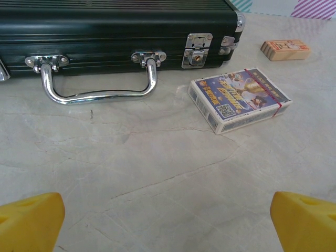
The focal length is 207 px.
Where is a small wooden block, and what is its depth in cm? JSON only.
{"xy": [285, 49], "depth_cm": 27.9}
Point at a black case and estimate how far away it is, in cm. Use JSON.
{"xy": [115, 26], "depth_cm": 17.9}
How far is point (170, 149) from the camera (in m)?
0.177
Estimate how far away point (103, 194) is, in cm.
14.8
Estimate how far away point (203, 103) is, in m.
0.196
